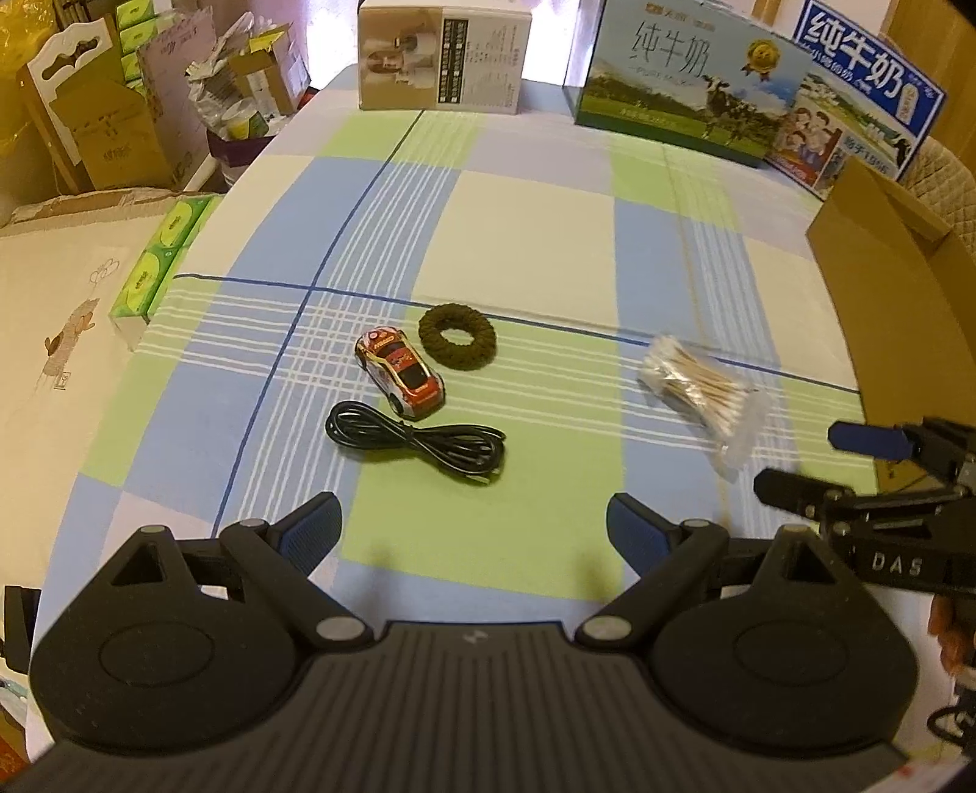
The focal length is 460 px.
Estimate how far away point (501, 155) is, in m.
0.41
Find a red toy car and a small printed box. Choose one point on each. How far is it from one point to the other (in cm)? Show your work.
Red toy car: pixel (401, 379), depth ≈ 24.9 cm
Small printed box: pixel (440, 57), depth ≈ 38.9 cm
Offset in the image plane ≈ 34.5 cm
Depth offset = 38.9 − 24.9 = 14.0 cm
Straight-line distance = √(offset in the image plane² + depth offset²) = √(34.5² + 14.0²) = 37.2 cm
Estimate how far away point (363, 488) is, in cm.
23.4
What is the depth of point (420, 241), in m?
0.34
